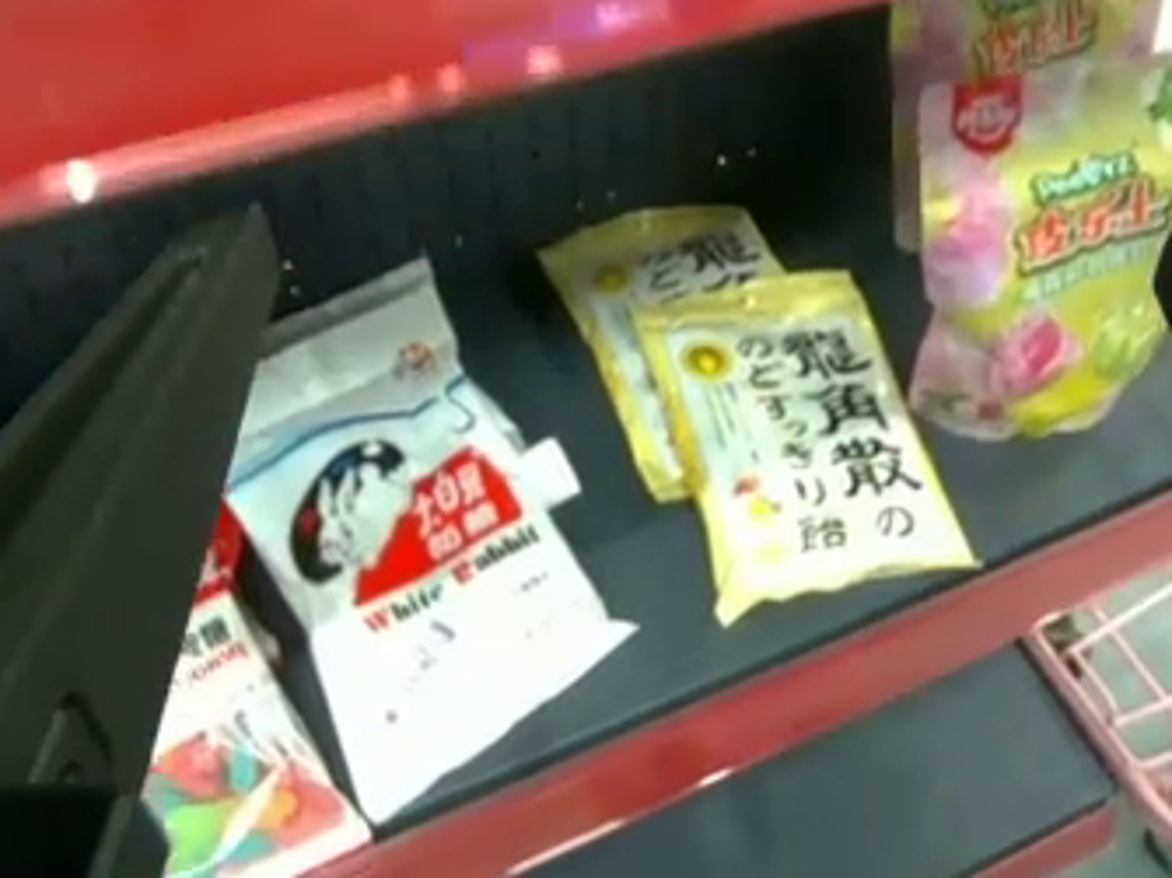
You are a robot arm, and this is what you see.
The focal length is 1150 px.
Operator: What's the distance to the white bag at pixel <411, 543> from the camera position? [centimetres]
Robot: 52.4 cm from the camera.
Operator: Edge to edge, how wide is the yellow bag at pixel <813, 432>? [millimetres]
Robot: My estimate is 125 mm.
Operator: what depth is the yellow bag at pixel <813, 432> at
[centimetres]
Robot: 59.0 cm or so.
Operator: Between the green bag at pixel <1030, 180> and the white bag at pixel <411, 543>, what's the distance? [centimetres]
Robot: My estimate is 33.2 cm.
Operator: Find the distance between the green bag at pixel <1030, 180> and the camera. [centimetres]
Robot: Its depth is about 53.3 cm.
